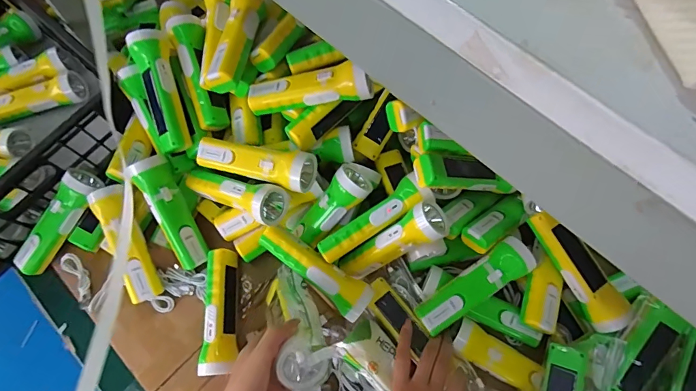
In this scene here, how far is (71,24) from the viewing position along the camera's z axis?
643 millimetres

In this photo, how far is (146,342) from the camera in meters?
0.58

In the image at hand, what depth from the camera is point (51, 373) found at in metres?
1.57

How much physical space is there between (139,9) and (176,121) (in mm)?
336

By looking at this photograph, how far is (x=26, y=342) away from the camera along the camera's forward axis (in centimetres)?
155.2

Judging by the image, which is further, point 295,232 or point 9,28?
point 9,28

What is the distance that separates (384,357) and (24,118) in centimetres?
73.4

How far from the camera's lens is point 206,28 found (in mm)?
586

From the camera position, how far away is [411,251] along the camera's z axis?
0.55 meters

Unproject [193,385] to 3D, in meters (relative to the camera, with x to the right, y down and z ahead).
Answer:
(-0.213, 0.261, 0.551)

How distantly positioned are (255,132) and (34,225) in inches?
14.33

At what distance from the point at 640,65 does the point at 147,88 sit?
0.60 meters

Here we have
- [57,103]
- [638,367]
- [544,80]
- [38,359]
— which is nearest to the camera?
[544,80]

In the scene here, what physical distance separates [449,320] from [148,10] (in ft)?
2.48

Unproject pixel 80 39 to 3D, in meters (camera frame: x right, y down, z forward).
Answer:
(-0.445, -0.259, 0.669)

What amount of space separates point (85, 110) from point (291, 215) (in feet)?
1.06

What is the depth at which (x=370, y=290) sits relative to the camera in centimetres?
53.1

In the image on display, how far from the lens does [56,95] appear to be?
682 mm

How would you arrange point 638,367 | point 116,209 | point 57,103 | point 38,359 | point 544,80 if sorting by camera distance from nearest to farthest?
point 544,80 < point 638,367 < point 116,209 < point 57,103 < point 38,359

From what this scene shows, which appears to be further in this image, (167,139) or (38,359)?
(38,359)

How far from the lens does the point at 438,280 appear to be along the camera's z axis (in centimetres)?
56.0

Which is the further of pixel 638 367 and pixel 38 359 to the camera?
pixel 38 359

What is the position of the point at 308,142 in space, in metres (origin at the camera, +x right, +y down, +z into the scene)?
(-0.054, -0.073, 0.549)
